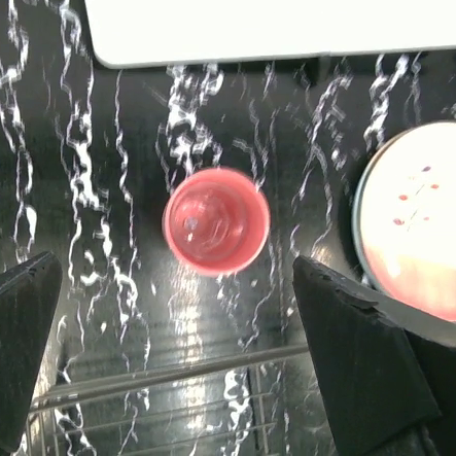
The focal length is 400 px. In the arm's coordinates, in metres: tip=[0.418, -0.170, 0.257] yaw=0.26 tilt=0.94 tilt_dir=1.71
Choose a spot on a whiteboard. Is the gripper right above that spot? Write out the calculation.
Whiteboard: at (285, 8)
Spot straight below the gripper: (138, 247)
Offset right in the picture ≈ 0.123 m
Offset up in the picture ≈ 0.219 m
Picture right, in the arm's axes = (cos(yaw), sin(yaw)) = (cos(0.26), sin(0.26)) = (0.966, 0.257)
Picture up, in the arm's axes = (-sin(yaw), cos(yaw)) = (-0.257, 0.966)
Move = offset right × picture right + offset up × picture up = 0.123 × (0.966, 0.257) + 0.219 × (-0.257, 0.966) = (0.063, 0.243) m
Goal = tip + move = (0.418, -0.170) + (0.063, 0.243) = (0.481, 0.073) m
Length of the move = √(0.063² + 0.243²) = 0.251 m
Lined up (within 0.02 m)? 0.251 ≥ 0.02, so no
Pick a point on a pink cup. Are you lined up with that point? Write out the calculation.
Pink cup: at (215, 220)
Spot straight below the gripper: (138, 247)
Offset right in the picture ≈ 0.065 m
Offset up in the picture ≈ 0.025 m
Picture right, in the arm's axes = (cos(yaw), sin(yaw)) = (cos(0.26), sin(0.26)) = (0.966, 0.257)
Picture up, in the arm's axes = (-sin(yaw), cos(yaw)) = (-0.257, 0.966)
Move = offset right × picture right + offset up × picture up = 0.065 × (0.966, 0.257) + 0.025 × (-0.257, 0.966) = (0.056, 0.041) m
Goal = tip + move = (0.418, -0.170) + (0.056, 0.041) = (0.474, -0.129) m
Length of the move = √(0.056² + 0.041²) = 0.069 m
Lined up (within 0.02 m)? 0.069 ≥ 0.02, so no
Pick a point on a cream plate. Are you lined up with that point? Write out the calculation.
Cream plate: at (434, 220)
Spot straight below the gripper: (138, 247)
Offset right in the picture ≈ 0.310 m
Offset up in the picture ≈ 0.031 m
Picture right, in the arm's axes = (cos(yaw), sin(yaw)) = (cos(0.26), sin(0.26)) = (0.966, 0.257)
Picture up, in the arm's axes = (-sin(yaw), cos(yaw)) = (-0.257, 0.966)
Move = offset right × picture right + offset up × picture up = 0.310 × (0.966, 0.257) + 0.031 × (-0.257, 0.966) = (0.291, 0.110) m
Goal = tip + move = (0.418, -0.170) + (0.291, 0.110) = (0.709, -0.060) m
Length of the move = √(0.291² + 0.110²) = 0.311 m
Lined up (within 0.02 m)? 0.311 ≥ 0.02, so no
